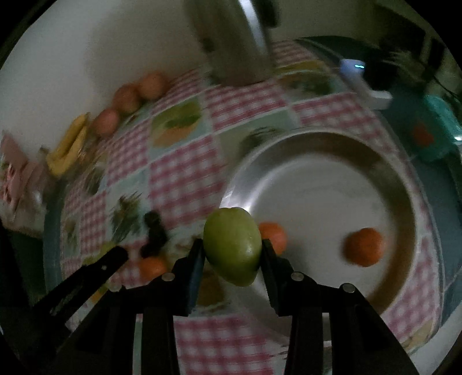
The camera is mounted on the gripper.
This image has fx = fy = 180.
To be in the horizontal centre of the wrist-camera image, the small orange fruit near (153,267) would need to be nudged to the right.
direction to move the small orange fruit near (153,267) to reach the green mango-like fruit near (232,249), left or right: right
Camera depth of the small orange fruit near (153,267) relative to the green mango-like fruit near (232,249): farther.
